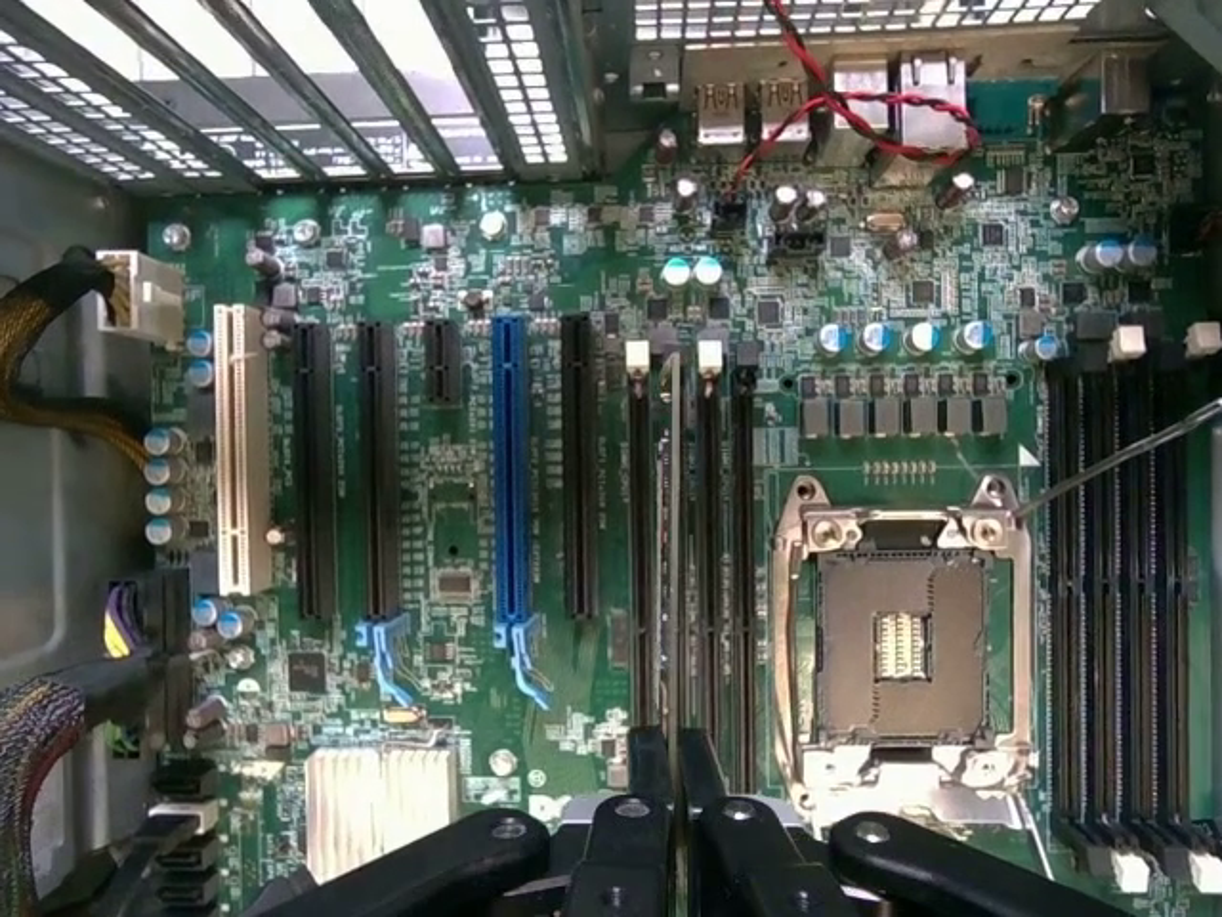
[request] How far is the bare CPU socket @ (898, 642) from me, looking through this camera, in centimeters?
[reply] 22.5cm.
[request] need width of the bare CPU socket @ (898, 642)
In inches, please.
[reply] Best guess: 1.9in.
